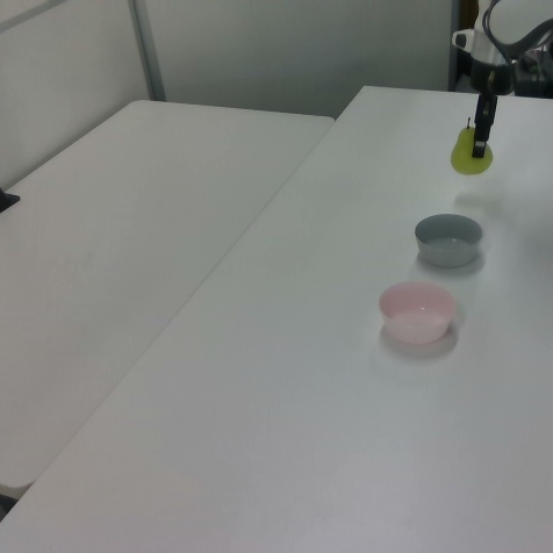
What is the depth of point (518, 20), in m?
1.05
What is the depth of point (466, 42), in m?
1.25
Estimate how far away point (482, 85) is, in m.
1.25
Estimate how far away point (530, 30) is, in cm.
105.2
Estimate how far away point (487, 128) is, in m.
1.26
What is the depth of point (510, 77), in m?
1.25
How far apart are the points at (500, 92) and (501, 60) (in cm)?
6.0
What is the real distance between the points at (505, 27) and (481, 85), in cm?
18.9
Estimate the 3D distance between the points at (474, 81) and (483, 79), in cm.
2.1
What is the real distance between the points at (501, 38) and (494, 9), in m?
0.04
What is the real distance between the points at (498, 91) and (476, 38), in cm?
9.9
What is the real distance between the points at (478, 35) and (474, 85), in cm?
8.9
